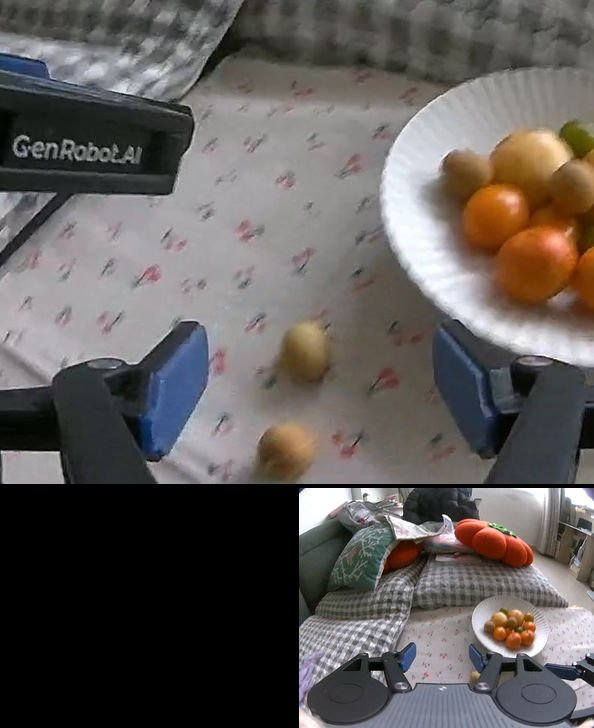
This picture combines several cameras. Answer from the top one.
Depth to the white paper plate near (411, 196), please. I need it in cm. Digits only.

33.1

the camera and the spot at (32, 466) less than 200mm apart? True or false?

False

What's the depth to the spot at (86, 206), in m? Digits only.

0.415

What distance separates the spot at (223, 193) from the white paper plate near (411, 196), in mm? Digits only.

130

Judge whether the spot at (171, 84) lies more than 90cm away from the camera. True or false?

False

